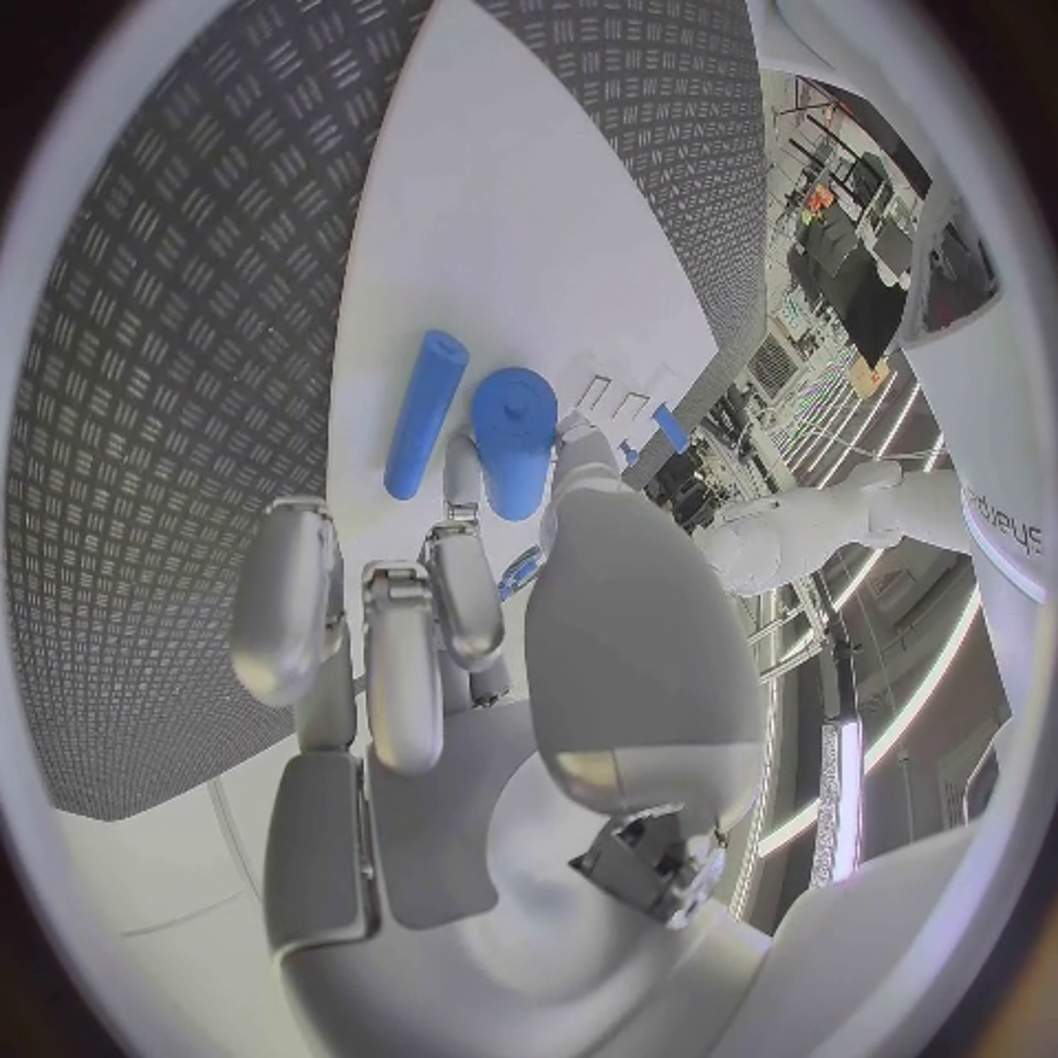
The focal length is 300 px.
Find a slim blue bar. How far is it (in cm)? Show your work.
Pixel: (424, 411)
Edge pixels: (396, 496), (449, 335)
Size in the image = √((449 - 396)² + (496 - 335)²) = 169 px
Real size ≈ 4.8 cm
Depth = focal length · real size / size in the image = 300 · 4.8 / 169 = 8.5 cm
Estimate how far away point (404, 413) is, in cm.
8.5
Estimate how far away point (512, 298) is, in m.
0.089
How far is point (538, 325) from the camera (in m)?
0.105
